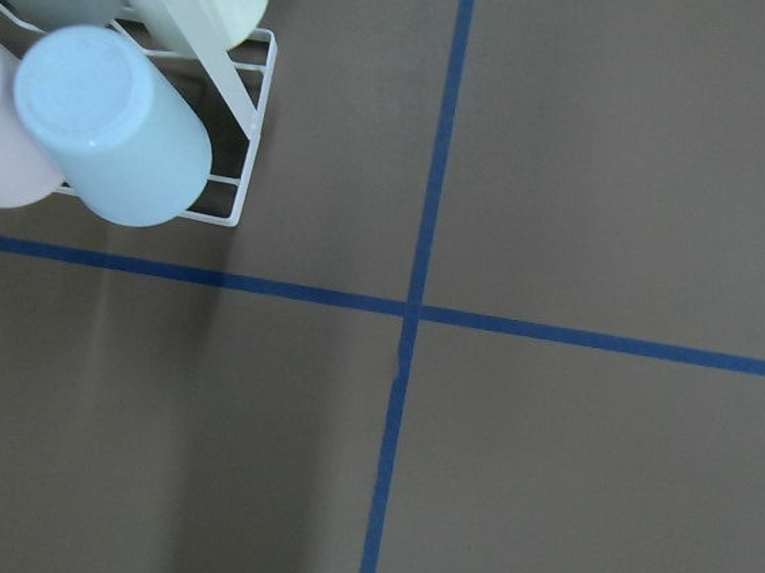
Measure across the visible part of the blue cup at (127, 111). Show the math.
Real span ≈ 5.8 cm
Endpoints: (60, 167), (165, 81)
Span in pixels = √((165 − 60)² + (167 − 81)²) = 136 px
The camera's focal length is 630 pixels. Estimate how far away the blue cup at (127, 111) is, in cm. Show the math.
Distance from the camera = focal length × real span ÷ span in pixels = 630 × 5.8 ÷ 136 = 26.9 cm
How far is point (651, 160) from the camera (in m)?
0.411
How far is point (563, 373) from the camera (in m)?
0.400
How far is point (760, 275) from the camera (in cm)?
40.2
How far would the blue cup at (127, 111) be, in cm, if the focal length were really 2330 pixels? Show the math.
Distance from the camera = focal length × real span ÷ span in pixels = 2330 × 5.8 ÷ 136 = 99.4 cm
